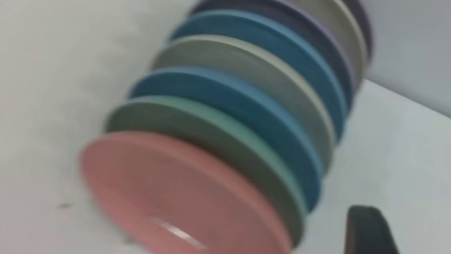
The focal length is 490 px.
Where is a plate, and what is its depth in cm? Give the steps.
Pixel: (217, 90)
Edges: (160, 70), (323, 174)
Size in pixels = √((323 − 160)² + (174 − 70)²) = 193 px
Physical size ≈ 15.8 cm
Depth = focal length × physical size / size in pixels = 490 × 15.8 / 193 = 40.1 cm
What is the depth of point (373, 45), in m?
0.592
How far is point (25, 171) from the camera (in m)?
0.505
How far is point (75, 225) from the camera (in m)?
0.492
